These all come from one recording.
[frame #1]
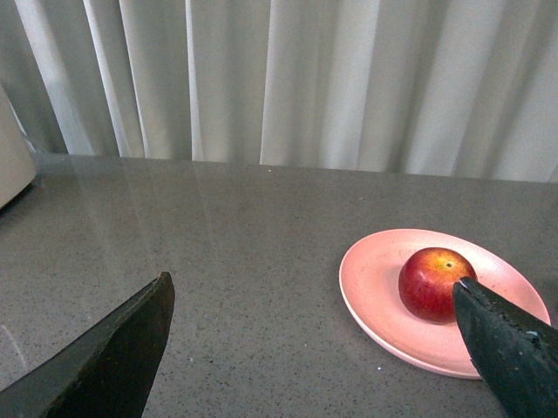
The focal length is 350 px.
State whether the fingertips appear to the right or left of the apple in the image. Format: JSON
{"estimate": "left"}

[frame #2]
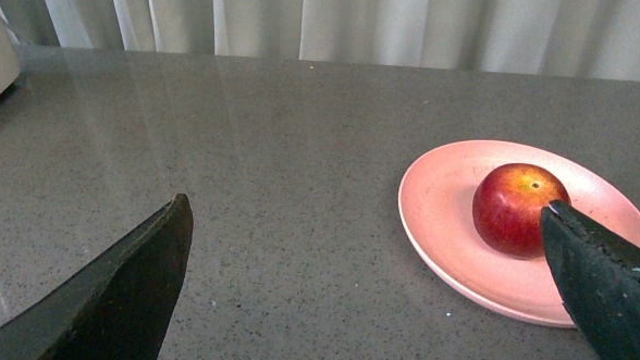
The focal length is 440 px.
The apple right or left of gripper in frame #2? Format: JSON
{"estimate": "right"}

